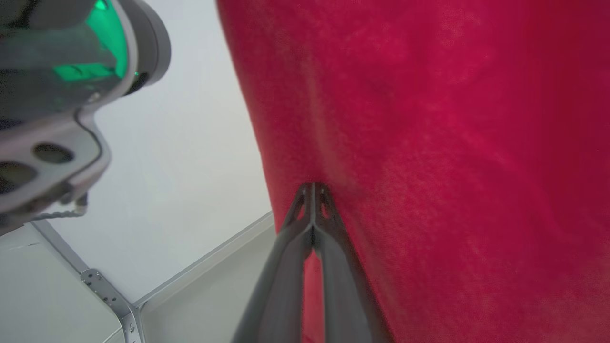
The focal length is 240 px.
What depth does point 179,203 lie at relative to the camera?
535 millimetres

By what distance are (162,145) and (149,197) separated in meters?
0.114

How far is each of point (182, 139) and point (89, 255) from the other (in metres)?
0.284

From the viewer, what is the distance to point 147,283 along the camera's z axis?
1.773 feet

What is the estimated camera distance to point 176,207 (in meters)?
0.534

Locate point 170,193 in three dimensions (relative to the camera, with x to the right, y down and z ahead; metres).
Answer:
(-0.294, 0.051, 0.513)

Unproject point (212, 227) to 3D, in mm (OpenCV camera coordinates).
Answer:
(-246, 156, 630)

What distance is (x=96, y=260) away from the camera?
1.464 ft

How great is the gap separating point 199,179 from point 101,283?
28.3cm

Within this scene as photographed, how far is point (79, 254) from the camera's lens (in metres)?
0.423

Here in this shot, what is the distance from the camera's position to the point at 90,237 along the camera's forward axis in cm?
42.9

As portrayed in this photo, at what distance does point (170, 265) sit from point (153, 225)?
134 millimetres

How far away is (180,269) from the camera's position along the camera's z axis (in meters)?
0.600

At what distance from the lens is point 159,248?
53.6 centimetres

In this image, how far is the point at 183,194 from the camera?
1.754 ft

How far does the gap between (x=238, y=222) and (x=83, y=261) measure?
0.346m

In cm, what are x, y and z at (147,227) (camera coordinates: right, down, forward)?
(-33.8, 12.6, 50.1)

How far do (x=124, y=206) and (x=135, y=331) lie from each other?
27.6cm
